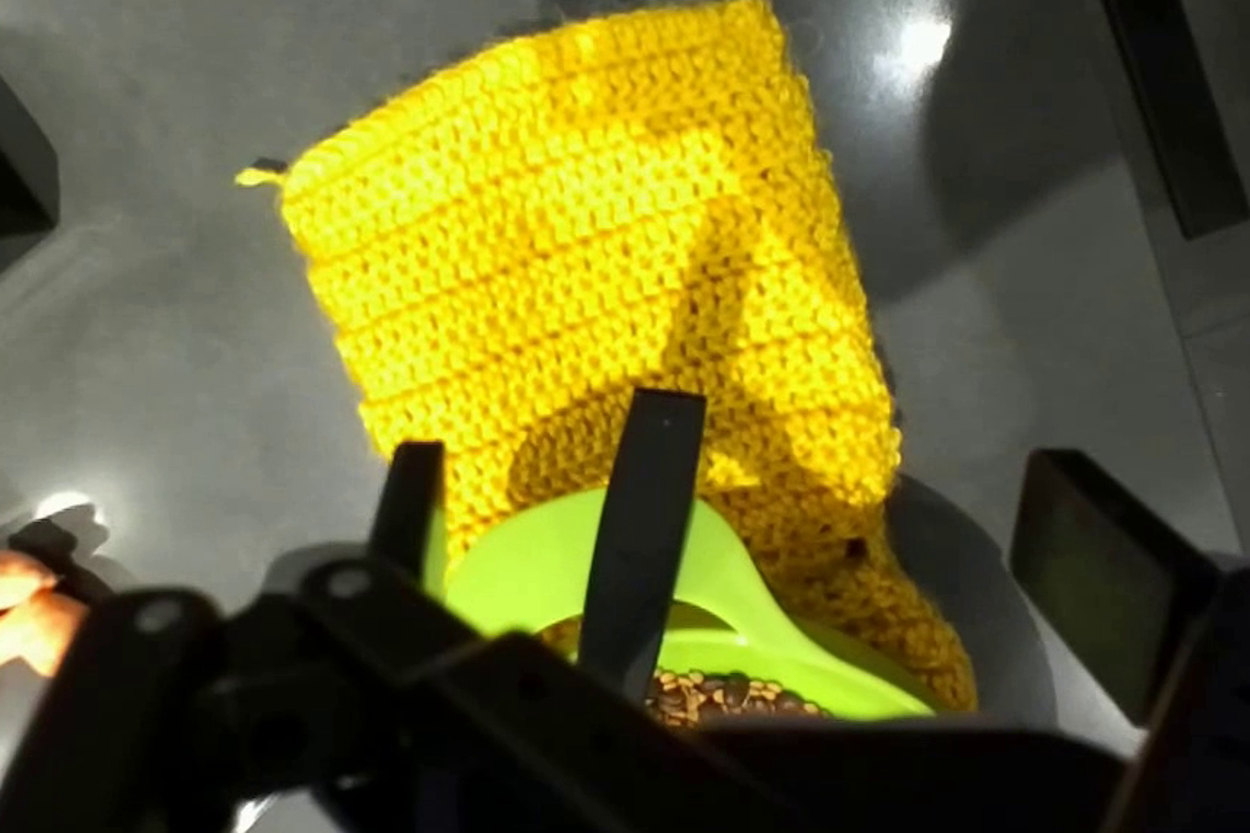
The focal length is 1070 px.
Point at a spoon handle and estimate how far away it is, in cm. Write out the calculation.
Location: (647, 535)
Edges: (596, 533), (682, 552)
Size in pixels = sqrt((682 - 596)**2 + (552 - 533)**2) = 88 px
Actual size ~ 2.1 cm
Distance from the camera = focal length * actual size / size in pixels = 1070 * 2.1 / 88 = 25.5 cm
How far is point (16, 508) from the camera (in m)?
0.407
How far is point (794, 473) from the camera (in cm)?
33.6
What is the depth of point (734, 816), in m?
0.074
